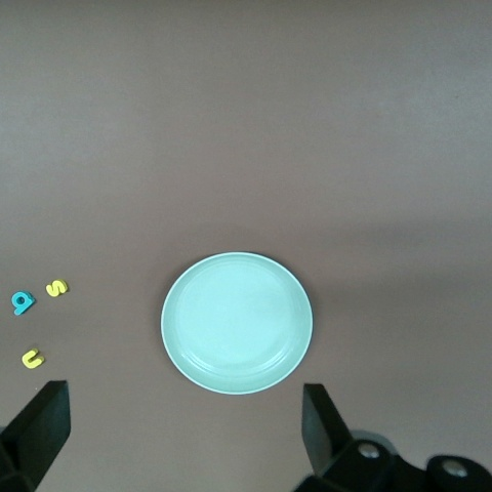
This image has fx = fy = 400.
The blue plate seen at (237, 320): how wide?
Around 19.6cm across.
Looking at this photo, what's the depth of the blue plate seen at (237, 320)?
About 53.8cm from the camera.
